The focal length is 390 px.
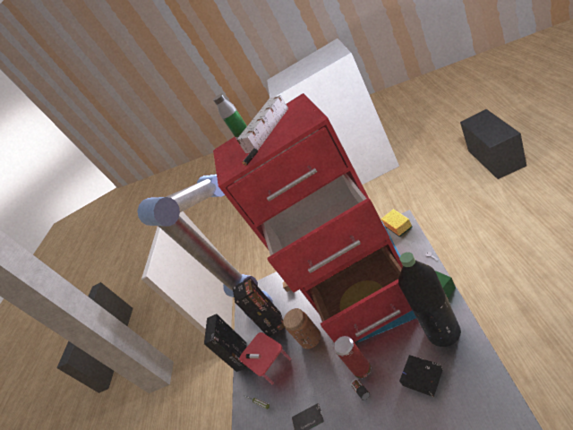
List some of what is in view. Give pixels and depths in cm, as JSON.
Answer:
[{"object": "battery", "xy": [360, 389], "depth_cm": 99.9}, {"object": "card", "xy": [308, 418], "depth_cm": 103.9}, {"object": "sponge", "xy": [397, 222], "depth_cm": 133.5}, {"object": "box", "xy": [258, 306], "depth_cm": 123.3}]

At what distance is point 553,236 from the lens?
1889 millimetres

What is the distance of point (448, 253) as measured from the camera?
2.118 m

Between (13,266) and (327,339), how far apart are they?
5.161 ft

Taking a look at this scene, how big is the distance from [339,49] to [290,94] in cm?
44.1

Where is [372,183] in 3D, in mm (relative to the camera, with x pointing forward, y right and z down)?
(2903, 639, -237)

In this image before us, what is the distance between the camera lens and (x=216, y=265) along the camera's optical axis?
1.245 metres

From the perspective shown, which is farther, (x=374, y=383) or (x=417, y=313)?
(x=374, y=383)

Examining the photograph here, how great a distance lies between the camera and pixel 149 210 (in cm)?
107.7

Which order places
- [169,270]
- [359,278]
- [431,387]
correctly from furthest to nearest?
1. [169,270]
2. [359,278]
3. [431,387]

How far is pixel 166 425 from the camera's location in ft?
7.328

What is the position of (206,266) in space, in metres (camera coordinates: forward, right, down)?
(1.242, -0.256, 0.165)

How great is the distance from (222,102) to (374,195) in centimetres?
195.0

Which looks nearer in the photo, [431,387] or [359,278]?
[431,387]

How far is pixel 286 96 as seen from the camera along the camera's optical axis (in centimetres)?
250.1

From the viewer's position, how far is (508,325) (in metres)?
1.696

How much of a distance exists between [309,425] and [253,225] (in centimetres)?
54.8

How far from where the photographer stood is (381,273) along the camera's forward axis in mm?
1244
